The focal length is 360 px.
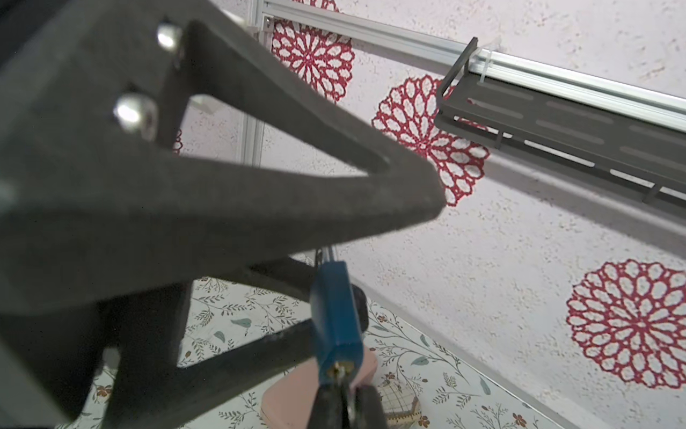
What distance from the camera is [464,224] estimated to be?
1.935 ft

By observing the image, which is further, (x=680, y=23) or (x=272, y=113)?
(x=680, y=23)

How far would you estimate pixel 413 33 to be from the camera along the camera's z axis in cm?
52.6

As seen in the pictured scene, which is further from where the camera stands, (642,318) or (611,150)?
(642,318)

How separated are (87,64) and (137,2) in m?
0.022

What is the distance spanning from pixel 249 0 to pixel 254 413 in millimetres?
658

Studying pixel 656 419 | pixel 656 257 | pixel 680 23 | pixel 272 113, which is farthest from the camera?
pixel 656 419

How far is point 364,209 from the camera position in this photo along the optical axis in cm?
7.2

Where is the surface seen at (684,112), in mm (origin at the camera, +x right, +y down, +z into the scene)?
(362, -102, 371)

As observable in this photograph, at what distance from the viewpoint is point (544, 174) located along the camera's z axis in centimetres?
50.2

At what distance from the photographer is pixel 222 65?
8.1 cm

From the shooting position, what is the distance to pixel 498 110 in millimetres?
451

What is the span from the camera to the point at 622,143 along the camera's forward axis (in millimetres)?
391

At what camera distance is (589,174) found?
38.3cm

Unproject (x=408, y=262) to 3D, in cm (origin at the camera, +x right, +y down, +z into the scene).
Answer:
(12.2, 8.2, 66.9)

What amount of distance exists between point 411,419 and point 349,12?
1.938 feet

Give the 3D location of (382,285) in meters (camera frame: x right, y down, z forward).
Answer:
(0.079, 0.129, 0.713)

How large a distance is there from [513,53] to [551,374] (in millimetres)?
458

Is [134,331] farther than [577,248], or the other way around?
[577,248]

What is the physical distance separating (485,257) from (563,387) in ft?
0.712

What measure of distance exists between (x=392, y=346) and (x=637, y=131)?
0.425m

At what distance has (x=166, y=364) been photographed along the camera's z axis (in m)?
0.101

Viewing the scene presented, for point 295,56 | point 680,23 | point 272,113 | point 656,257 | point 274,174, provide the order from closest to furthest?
1. point 274,174
2. point 272,113
3. point 680,23
4. point 656,257
5. point 295,56
